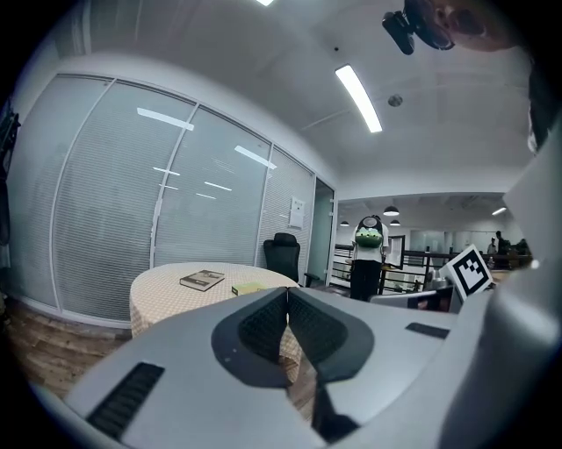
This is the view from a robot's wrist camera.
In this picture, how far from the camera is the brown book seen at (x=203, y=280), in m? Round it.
0.63 meters
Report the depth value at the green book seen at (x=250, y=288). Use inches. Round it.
25 inches
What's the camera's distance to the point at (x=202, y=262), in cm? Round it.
106 centimeters
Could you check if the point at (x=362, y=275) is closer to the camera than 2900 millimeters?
yes
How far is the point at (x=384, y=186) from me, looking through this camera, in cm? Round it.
233 centimeters
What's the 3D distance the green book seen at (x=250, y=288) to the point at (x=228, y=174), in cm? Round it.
121 centimeters
